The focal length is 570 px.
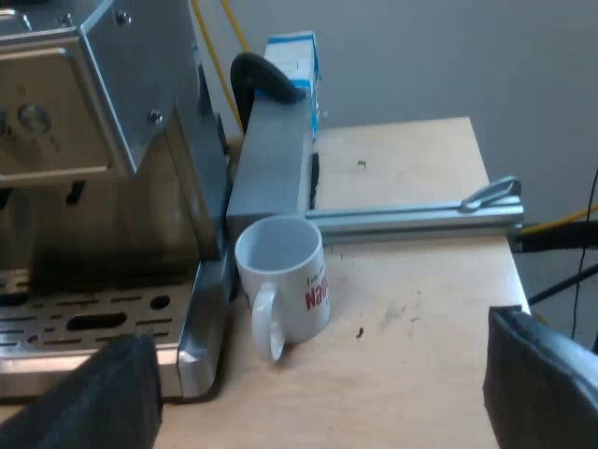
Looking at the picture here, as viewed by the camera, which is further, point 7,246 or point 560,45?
point 560,45

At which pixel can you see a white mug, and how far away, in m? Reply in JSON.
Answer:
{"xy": [280, 281], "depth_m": 0.503}

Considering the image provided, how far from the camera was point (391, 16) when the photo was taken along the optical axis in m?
1.304

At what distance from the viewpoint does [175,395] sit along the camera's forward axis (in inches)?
19.85

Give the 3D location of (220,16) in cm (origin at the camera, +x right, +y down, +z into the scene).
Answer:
(-20.5, -51.9, 136.6)

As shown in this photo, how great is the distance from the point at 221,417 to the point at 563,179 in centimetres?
127.6

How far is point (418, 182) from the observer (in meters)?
0.741

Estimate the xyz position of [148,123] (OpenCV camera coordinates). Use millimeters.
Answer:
(-117, -82, 423)

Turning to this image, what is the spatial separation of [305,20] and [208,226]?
0.919 metres

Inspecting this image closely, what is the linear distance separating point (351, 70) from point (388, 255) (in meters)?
0.862

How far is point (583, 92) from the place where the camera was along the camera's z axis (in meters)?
1.346

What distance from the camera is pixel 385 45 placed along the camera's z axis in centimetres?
134.4

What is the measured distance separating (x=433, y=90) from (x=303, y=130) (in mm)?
754

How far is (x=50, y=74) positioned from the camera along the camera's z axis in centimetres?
34.7

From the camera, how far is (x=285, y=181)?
649 mm

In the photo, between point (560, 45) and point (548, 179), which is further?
point (548, 179)

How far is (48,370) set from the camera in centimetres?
50.2

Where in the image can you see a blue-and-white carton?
[293,61]

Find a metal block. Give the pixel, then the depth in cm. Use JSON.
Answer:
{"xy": [271, 168], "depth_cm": 67.5}

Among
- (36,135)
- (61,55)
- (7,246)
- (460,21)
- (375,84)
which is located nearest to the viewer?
(61,55)
